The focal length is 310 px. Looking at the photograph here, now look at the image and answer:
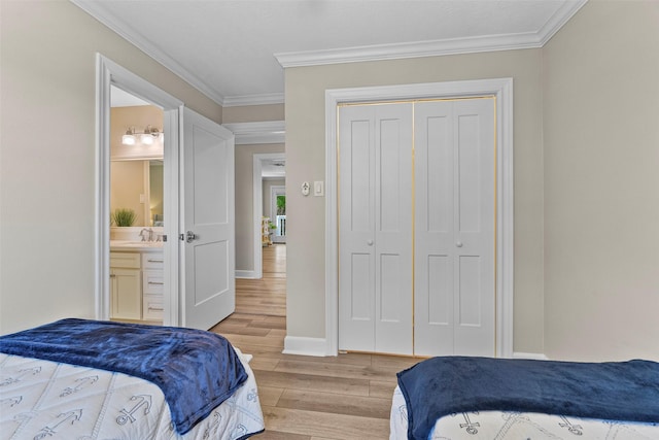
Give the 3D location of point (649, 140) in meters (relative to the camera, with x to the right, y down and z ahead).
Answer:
(1.44, -0.36, 1.39)

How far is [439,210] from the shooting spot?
2.43m

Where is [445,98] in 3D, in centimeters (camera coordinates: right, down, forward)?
(90, -94, 241)

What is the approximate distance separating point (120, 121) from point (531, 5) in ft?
13.8

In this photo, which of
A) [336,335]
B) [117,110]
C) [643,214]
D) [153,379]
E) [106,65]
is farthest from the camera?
[117,110]

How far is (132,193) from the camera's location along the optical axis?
3805mm

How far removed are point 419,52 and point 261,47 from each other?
48.3 inches

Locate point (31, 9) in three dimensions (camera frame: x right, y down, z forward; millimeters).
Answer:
(-1521, -1072, 1579)

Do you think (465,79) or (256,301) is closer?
(465,79)

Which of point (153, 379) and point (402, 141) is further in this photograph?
point (402, 141)

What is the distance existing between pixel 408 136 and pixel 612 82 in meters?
1.20

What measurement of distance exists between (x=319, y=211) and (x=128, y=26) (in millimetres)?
1855

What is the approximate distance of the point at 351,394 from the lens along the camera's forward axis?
1.99 metres

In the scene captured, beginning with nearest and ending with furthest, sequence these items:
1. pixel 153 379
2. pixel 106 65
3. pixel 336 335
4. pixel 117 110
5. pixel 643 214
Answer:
pixel 153 379 < pixel 643 214 < pixel 106 65 < pixel 336 335 < pixel 117 110

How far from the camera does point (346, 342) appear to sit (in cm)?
259

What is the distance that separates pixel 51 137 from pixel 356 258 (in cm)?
209

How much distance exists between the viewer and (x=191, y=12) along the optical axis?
1.98m

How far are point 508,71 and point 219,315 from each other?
11.3ft

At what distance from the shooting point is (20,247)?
5.02 ft

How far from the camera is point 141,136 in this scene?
3.68m

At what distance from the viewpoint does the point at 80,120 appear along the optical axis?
1.84m

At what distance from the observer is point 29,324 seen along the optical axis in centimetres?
158
